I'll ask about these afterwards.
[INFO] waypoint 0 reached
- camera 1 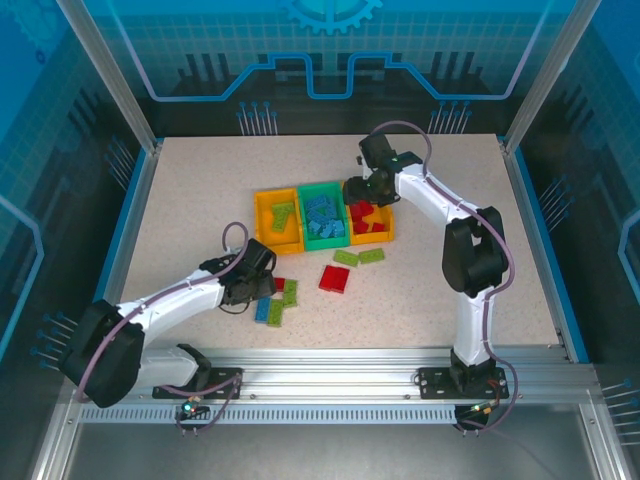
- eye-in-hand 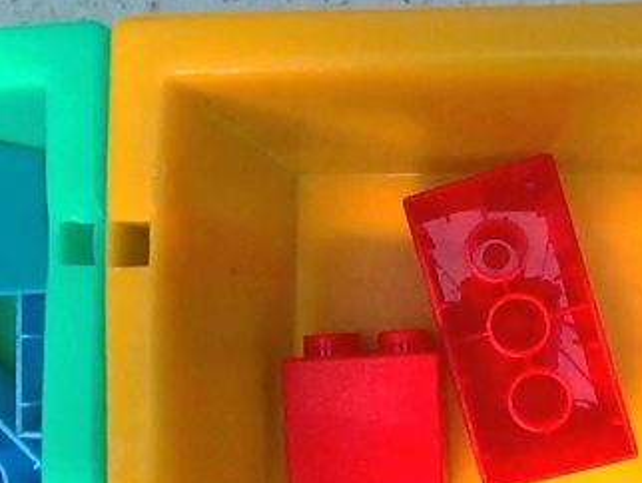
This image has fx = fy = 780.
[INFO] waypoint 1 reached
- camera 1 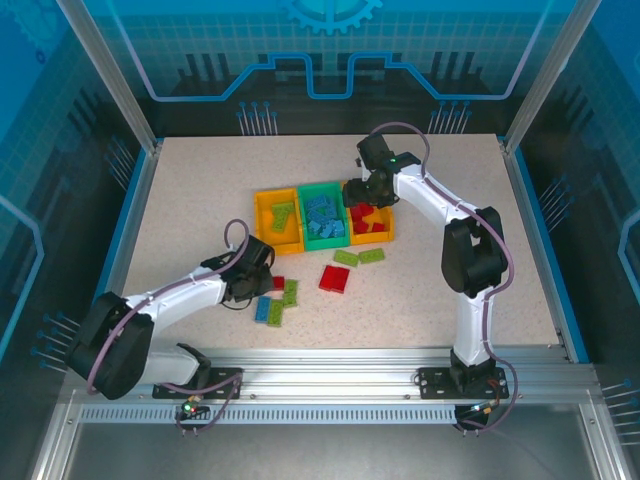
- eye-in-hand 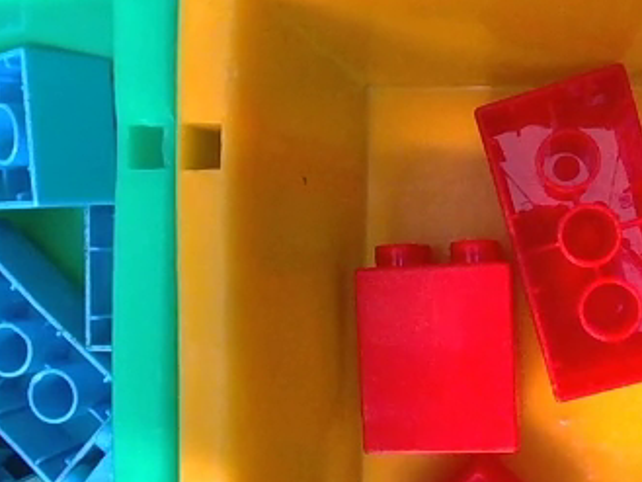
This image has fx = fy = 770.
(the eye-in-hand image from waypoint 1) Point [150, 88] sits 12.2 cm from the camera.
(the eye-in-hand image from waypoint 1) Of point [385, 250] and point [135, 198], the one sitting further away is point [385, 250].
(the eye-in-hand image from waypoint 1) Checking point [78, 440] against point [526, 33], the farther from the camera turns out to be point [78, 440].
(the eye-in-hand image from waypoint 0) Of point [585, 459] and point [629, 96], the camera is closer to point [629, 96].
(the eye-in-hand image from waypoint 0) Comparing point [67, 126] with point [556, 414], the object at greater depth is point [556, 414].
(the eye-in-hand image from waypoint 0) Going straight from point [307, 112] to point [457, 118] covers 2.6 cm.
